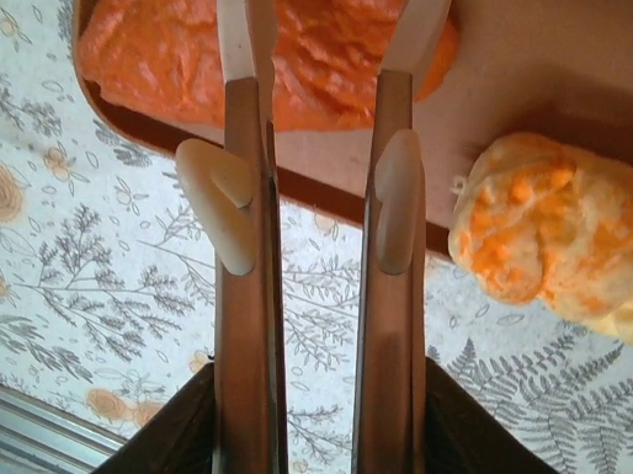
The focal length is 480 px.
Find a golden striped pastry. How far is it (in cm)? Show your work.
Pixel: (559, 224)
Endpoints: (566, 319), (624, 165)
Size in the image = sqrt((624 - 566)^2 + (319 - 165)^2) = 165 px
Real size ≈ 5.7 cm
Depth = focal length * real size / size in the image = 480 * 5.7 / 165 = 16.6 cm
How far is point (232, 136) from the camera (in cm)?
9.0
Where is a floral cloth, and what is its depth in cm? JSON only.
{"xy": [83, 310], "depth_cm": 29.0}
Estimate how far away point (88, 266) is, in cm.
27.3
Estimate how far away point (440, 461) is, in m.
0.071
